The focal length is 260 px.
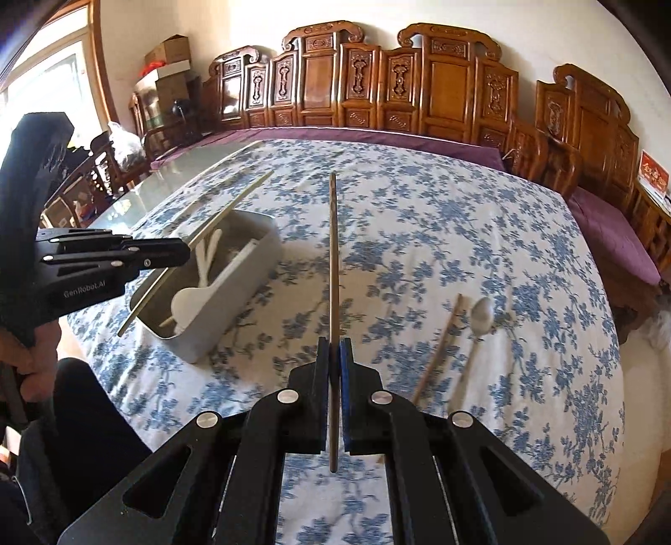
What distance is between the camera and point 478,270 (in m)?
0.314

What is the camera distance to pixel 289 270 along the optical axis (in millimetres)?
340

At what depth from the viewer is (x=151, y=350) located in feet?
0.863

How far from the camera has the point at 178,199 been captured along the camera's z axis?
1.795ft

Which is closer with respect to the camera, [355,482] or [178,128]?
[355,482]

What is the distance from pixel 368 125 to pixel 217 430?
144.9 centimetres

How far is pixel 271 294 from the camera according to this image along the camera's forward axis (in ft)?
1.031

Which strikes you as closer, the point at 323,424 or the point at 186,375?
the point at 323,424

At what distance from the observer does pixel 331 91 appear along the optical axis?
45.30 inches

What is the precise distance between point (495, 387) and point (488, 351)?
0.137 feet

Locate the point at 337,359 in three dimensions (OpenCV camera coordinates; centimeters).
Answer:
(0.2, 3.5, 11.5)

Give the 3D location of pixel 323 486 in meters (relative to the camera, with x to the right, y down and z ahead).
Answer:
(-0.008, 0.170, 0.166)

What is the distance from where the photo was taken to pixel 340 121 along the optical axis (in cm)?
123.6

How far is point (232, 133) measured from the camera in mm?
1435

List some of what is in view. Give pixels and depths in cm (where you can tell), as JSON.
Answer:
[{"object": "table", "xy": [440, 218], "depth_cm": 39.7}, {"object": "grey tray", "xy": [251, 268], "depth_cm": 29.6}, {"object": "brown chopstick", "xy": [440, 348], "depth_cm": 24.7}, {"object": "metal spoon", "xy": [478, 327], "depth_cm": 25.7}, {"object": "darker chopstick", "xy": [333, 251]}]

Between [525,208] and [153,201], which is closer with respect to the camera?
[525,208]

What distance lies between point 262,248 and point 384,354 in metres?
0.187

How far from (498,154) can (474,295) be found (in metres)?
1.027
